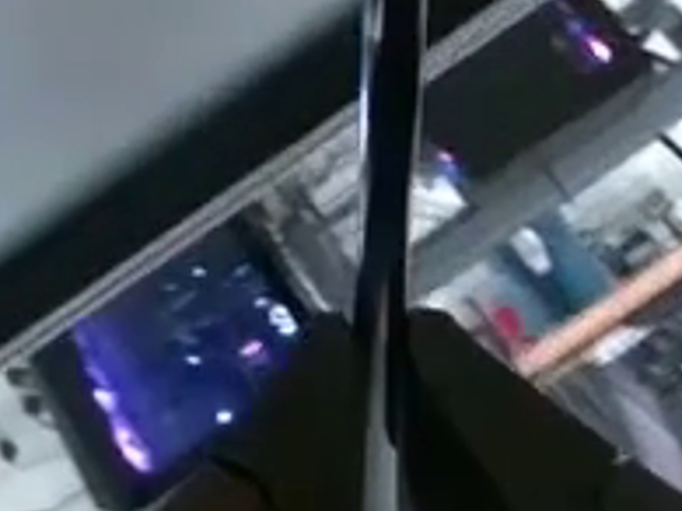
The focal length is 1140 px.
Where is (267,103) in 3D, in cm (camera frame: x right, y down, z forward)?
(-2.3, -4.6, 34.1)

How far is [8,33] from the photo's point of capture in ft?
0.94

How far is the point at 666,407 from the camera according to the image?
3151 mm

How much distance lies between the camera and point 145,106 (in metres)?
0.36

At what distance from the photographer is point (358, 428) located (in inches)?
3.17

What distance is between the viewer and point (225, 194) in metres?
0.35

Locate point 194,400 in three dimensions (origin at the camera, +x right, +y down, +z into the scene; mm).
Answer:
(-325, 312, 2490)

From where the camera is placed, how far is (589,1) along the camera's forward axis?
2109 millimetres

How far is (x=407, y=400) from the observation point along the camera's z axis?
0.09 m

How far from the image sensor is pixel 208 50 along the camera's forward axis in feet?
1.14

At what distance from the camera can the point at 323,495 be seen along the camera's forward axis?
70mm
